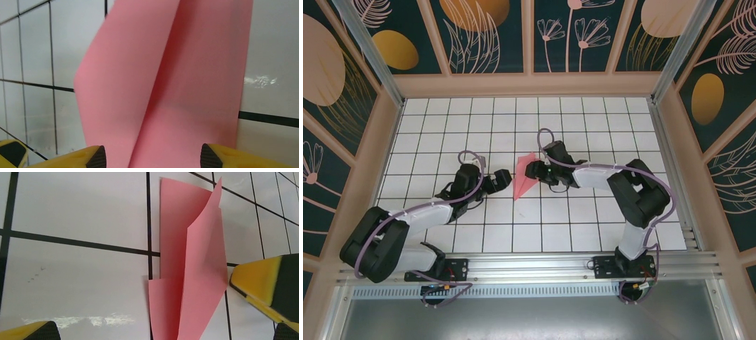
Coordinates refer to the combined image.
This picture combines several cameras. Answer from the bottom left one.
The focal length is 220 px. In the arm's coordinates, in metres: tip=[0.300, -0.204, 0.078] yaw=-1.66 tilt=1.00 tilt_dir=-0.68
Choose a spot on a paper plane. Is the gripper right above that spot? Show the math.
Paper plane: at (187, 300)
Going straight down, the gripper lands at: (95, 329)
Offset right in the picture ≈ 0.083 m
Offset up in the picture ≈ 0.024 m
Picture right, in the arm's axes = (cos(yaw), sin(yaw)) = (cos(-1.66), sin(-1.66)) = (-0.089, -0.996)
Picture up, in the arm's axes = (-sin(yaw), cos(yaw)) = (0.996, -0.089)
Move = offset right × picture right + offset up × picture up = 0.083 × (-0.089, -0.996) + 0.024 × (0.996, -0.089) = (0.017, -0.085) m
New position = tip + move = (0.300, -0.204) + (0.017, -0.085) = (0.317, -0.289) m
Distance to move = √(0.017² + (-0.085)²) = 0.087 m
Lined up (within 0.02 m)? 0.087 ≥ 0.02, so no
